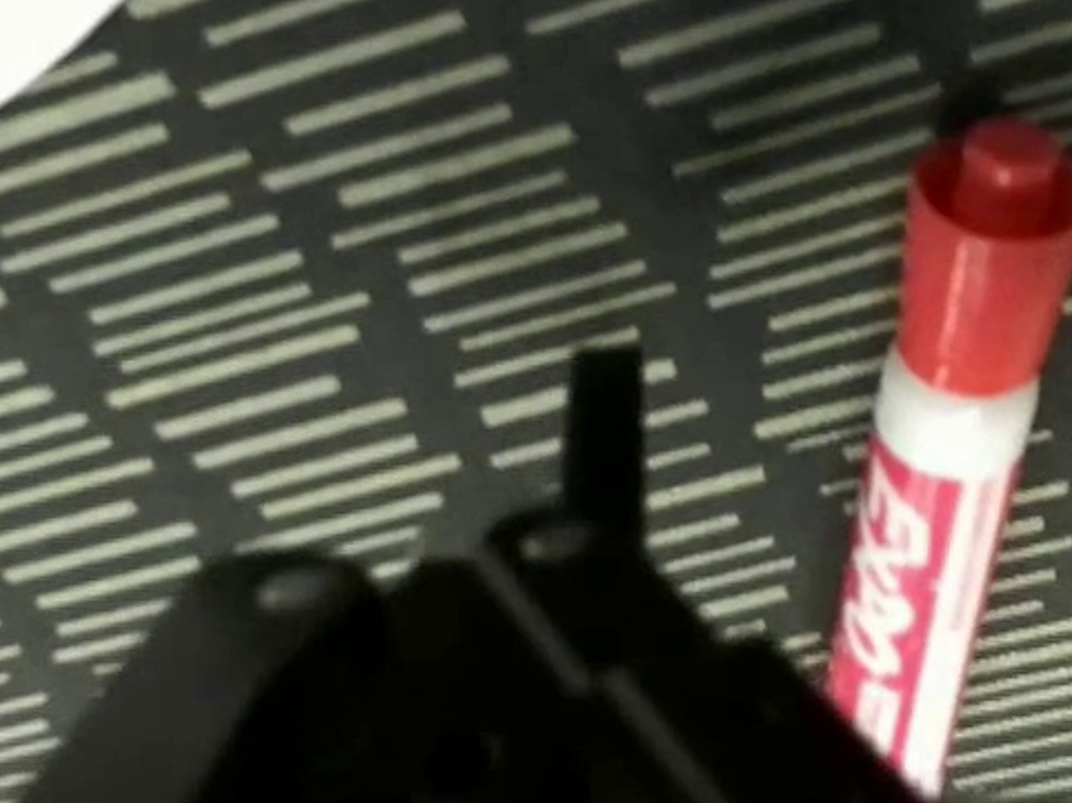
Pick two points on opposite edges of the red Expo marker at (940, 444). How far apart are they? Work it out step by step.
True span ~ 1.6 cm
Edges: (874, 427), (1020, 465)
Span in the image = sqrt((1020 - 874)**2 + (465 - 427)**2) = 151 px
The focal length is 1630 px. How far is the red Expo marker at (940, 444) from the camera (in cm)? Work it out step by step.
Depth = focal length * true span / span in the image = 1630 * 1.6 / 151 = 17.3 cm
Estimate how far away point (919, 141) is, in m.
0.17
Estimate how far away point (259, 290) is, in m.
0.18
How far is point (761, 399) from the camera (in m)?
0.19
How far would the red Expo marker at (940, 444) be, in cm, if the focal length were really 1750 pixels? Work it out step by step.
Depth = focal length * true span / span in the image = 1750 * 1.6 / 151 = 18.5 cm
